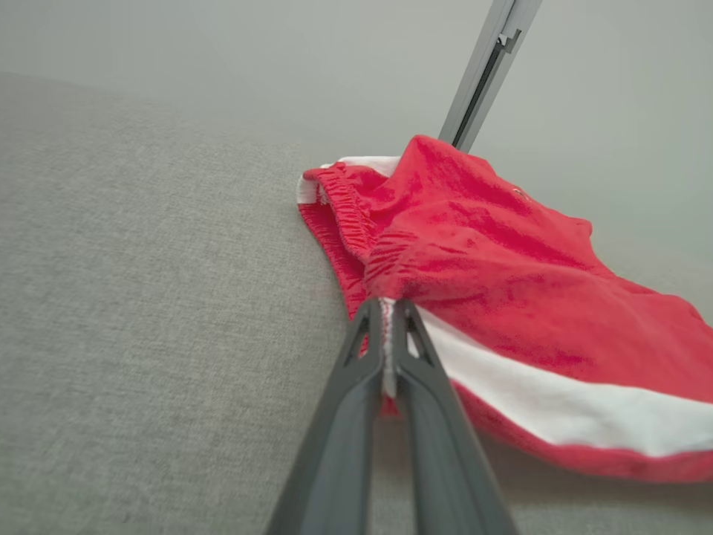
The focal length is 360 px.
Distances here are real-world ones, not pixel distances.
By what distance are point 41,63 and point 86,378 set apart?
0.76 meters

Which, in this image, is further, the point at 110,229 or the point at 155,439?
the point at 110,229

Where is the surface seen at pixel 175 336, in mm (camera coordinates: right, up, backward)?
(-79, -30, -168)

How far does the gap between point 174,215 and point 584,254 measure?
0.29 meters

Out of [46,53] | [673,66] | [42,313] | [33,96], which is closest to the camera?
[42,313]

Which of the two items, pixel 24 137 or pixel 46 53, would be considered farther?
pixel 46 53

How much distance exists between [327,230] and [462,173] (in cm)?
12.3

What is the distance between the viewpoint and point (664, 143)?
65.1cm

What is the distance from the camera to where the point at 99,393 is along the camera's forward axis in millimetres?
144

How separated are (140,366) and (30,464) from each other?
0.04m

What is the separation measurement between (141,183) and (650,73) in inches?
30.83

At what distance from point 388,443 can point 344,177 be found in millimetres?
159

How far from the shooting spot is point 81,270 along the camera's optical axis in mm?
184

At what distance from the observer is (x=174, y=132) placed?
31.8 centimetres

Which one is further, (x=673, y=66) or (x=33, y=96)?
(x=673, y=66)

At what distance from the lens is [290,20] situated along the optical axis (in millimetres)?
590

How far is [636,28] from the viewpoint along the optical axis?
21.45 inches

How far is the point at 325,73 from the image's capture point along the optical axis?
0.64 meters

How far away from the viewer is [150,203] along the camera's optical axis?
231 millimetres

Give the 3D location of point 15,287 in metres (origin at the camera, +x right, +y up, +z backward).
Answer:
(-0.149, -0.009, -0.170)

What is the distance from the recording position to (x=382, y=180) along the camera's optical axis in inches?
10.49

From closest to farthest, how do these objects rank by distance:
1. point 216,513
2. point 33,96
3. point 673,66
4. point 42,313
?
point 216,513
point 42,313
point 33,96
point 673,66

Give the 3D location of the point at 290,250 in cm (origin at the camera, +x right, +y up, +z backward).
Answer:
(-3.9, 1.0, -22.7)
